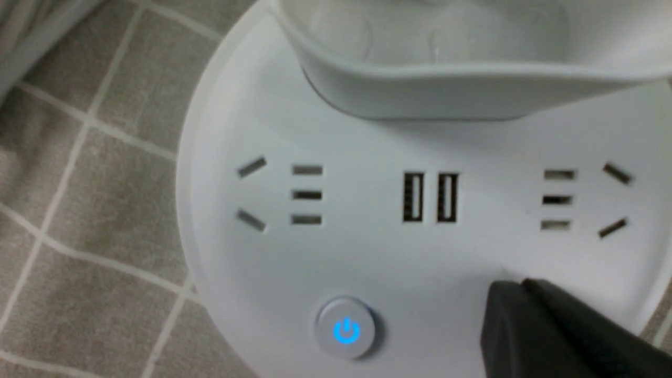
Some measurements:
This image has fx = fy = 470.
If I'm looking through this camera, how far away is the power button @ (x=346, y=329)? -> ~0.121 meters
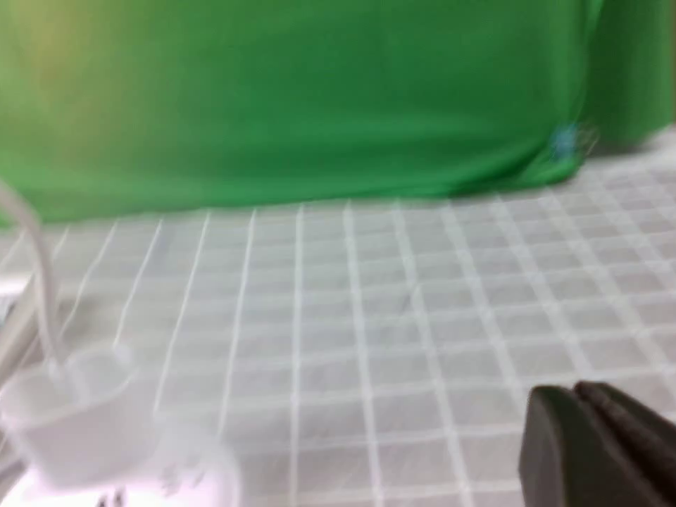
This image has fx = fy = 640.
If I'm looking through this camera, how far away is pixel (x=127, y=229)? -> ~0.652 meters
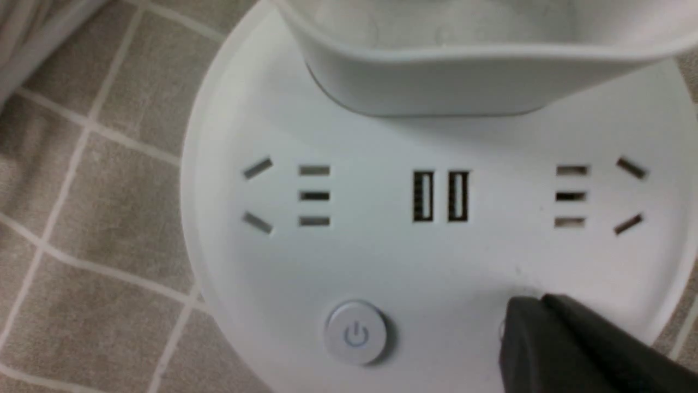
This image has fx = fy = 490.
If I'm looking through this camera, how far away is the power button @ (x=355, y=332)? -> ~0.122 meters
